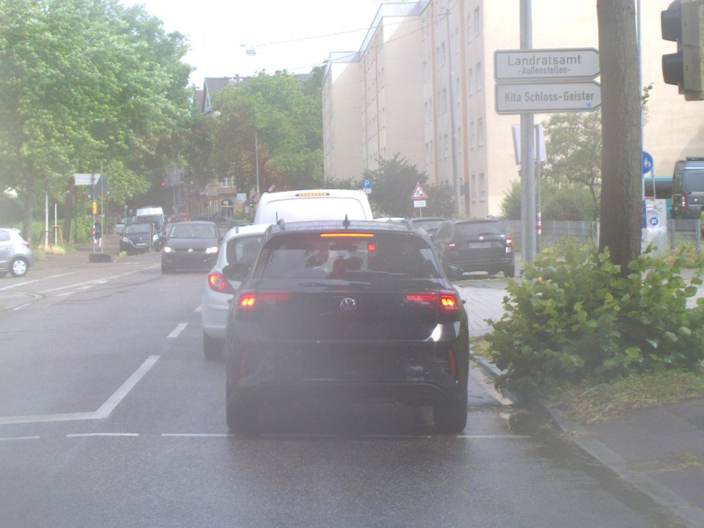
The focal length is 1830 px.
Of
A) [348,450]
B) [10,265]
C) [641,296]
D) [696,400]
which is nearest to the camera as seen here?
[348,450]

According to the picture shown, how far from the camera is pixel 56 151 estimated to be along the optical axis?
226ft

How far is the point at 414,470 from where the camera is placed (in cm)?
1275

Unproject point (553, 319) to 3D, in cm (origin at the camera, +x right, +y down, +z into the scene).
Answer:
(168, 46, 1542)

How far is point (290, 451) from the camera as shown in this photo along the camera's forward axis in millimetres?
12692

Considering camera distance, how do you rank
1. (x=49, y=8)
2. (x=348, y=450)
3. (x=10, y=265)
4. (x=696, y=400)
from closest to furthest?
(x=348, y=450) < (x=696, y=400) < (x=10, y=265) < (x=49, y=8)

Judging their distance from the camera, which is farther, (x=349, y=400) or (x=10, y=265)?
(x=10, y=265)

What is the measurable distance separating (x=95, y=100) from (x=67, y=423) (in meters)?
56.3

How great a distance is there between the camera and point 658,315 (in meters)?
15.1

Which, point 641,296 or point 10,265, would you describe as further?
point 10,265

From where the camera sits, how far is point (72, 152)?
68354 mm

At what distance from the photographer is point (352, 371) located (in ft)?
41.7

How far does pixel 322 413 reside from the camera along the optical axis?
12812 mm

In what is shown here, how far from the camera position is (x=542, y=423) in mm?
15220

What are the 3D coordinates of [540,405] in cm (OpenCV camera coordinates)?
(156, 116, 1520)

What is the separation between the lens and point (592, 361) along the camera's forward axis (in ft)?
48.1

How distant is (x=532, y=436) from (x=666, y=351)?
4.30 feet

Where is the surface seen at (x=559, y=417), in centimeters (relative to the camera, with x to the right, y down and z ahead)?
(143, 105, 1270)

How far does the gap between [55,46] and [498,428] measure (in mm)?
58765

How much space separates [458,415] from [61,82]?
191 feet

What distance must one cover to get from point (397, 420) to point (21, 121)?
60.0 meters

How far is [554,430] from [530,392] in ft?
2.00

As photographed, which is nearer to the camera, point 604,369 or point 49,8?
point 604,369
